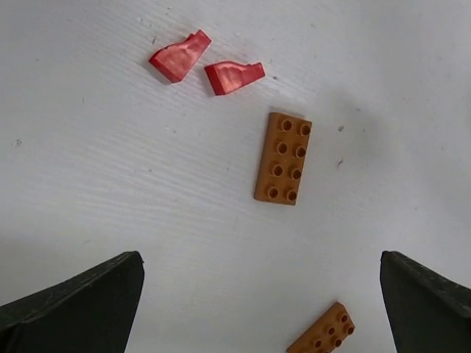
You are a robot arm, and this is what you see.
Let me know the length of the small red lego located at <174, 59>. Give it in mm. 33 mm
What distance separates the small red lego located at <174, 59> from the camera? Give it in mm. 229 mm
